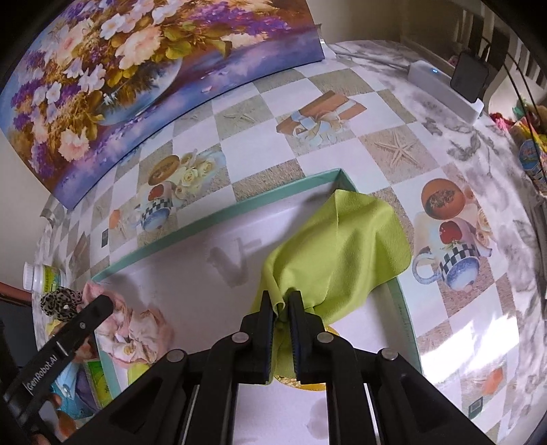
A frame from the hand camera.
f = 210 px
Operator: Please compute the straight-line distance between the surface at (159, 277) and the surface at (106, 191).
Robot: About 8.8 inches
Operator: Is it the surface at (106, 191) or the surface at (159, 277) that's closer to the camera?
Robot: The surface at (159, 277)
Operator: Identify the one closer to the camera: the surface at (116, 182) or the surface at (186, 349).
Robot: The surface at (186, 349)
